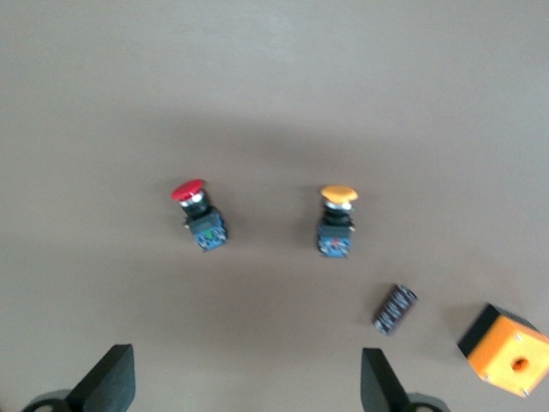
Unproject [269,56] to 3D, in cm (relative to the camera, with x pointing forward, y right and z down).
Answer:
(41.3, -0.5, -15.7)

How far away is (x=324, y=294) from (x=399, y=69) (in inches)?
11.17

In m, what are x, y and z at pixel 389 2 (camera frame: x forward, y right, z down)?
(0.398, 0.117, -0.208)

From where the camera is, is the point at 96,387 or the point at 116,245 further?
the point at 116,245

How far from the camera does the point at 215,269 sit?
1.605 feet

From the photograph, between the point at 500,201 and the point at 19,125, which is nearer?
the point at 19,125

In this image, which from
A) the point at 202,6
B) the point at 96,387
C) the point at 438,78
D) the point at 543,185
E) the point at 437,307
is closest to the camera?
the point at 96,387

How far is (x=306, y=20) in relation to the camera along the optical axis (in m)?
0.402

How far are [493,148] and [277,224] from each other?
26.7cm

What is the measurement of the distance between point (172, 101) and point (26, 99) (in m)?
0.158

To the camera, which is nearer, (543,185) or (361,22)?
(361,22)

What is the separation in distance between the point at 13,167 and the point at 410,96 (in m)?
0.456

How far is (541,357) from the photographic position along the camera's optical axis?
18.31 inches

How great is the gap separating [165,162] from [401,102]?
0.896 feet

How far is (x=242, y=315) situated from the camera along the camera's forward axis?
511 mm

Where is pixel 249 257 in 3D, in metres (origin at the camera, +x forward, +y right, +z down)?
(0.485, -0.031, 0.064)

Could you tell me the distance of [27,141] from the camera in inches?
17.14

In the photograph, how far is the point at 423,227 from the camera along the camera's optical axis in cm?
47.6

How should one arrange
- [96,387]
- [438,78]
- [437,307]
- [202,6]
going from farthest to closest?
[437,307] > [438,78] > [202,6] > [96,387]

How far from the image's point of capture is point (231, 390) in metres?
0.549

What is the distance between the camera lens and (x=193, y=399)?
0.552 meters

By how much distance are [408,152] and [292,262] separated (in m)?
0.191

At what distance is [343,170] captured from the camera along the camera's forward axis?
0.453 metres
